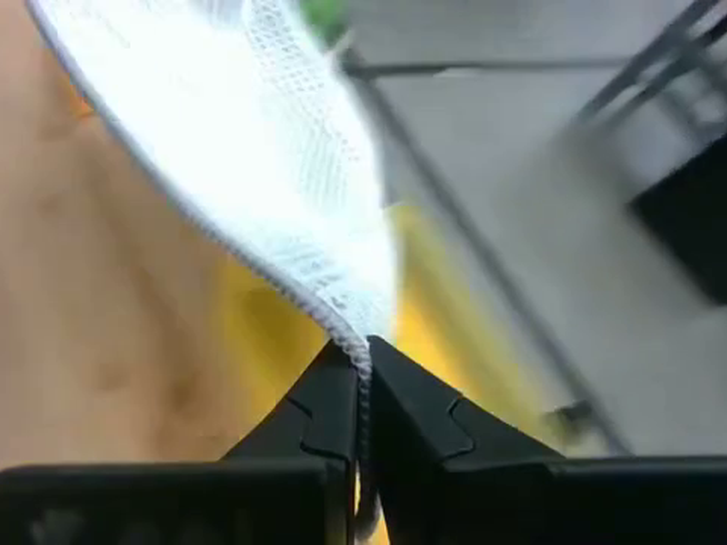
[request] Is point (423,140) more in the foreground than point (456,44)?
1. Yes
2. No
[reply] 1
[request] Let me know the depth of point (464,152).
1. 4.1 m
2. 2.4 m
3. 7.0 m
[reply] 2
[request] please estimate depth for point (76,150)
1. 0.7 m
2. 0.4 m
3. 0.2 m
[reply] 2
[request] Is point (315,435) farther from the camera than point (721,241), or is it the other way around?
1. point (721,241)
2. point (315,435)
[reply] 1
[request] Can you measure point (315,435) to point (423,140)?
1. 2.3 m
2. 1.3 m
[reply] 1
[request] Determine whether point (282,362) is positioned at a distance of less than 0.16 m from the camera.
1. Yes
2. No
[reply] 2
